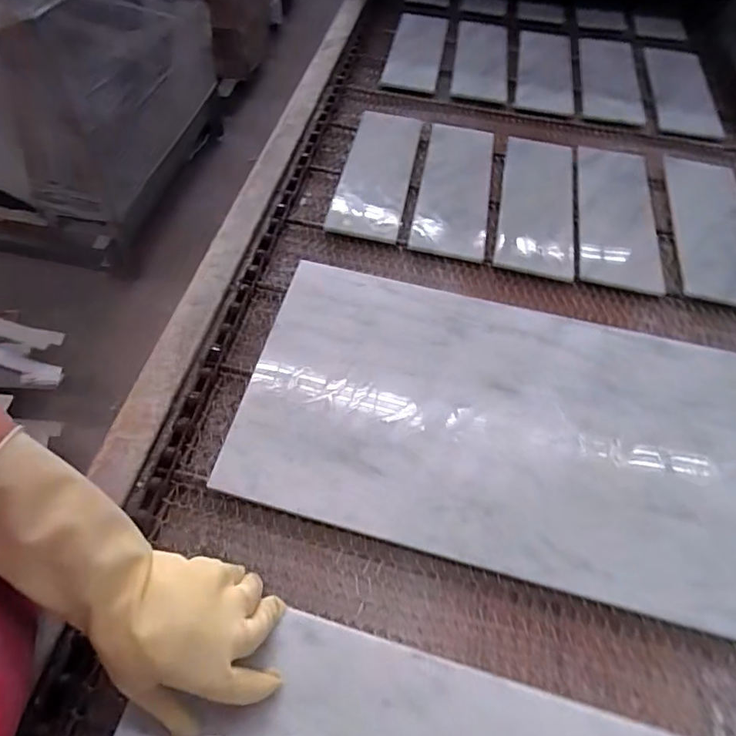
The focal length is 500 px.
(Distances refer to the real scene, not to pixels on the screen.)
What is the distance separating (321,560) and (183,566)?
137 mm

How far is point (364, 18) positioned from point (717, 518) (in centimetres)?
106.0

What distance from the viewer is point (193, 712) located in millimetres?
394

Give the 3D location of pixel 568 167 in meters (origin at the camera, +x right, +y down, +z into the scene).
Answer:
(0.319, -0.324, 0.806)

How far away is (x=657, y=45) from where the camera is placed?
3.531 feet

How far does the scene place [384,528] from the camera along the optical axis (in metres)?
0.488

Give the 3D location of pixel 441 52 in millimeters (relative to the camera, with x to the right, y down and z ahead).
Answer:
(149, -644, 973)

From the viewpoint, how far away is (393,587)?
0.488m

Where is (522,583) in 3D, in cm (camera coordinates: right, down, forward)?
(13.7, 19.2, 50.0)

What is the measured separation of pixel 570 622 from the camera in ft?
1.614

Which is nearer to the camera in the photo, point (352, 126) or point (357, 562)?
point (357, 562)

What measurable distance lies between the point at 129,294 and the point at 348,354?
1.248 meters

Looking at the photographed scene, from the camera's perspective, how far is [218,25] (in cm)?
178.3

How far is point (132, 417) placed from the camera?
1.713 ft

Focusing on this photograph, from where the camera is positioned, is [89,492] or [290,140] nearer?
[89,492]

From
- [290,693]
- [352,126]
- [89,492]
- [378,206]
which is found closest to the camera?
[89,492]

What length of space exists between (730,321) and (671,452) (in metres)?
0.254

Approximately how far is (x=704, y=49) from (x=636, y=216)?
0.801 metres

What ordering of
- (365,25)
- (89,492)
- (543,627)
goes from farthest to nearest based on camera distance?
(365,25), (543,627), (89,492)

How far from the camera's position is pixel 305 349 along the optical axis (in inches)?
22.74

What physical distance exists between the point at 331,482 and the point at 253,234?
1.174ft

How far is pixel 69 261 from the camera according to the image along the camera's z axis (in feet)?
5.182

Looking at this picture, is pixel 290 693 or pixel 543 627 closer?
pixel 290 693
